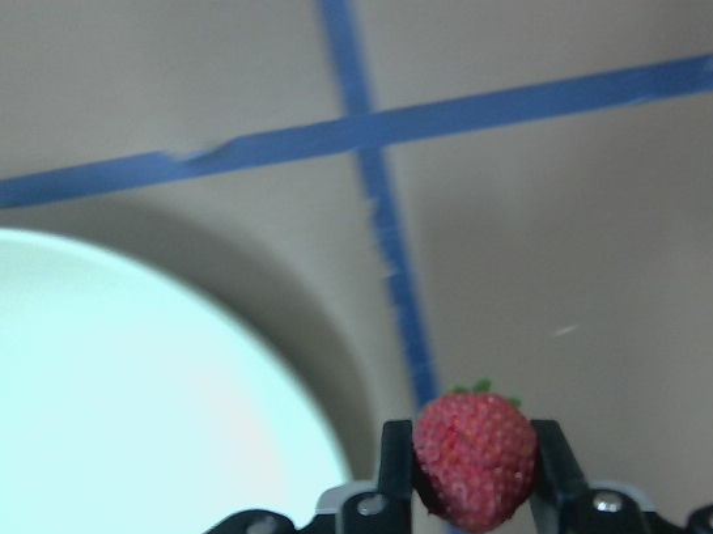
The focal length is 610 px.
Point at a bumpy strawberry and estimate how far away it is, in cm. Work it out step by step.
Location: (475, 445)
Edges: (475, 391), (475, 533)
Size in pixels = 533 − 391 = 142 px
Actual size ≈ 3.2 cm
Depth = focal length × actual size ÷ size in pixels = 610 × 3.2 ÷ 142 = 13.7 cm
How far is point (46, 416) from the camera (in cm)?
22.6
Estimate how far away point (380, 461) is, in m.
0.134
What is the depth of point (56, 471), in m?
0.235
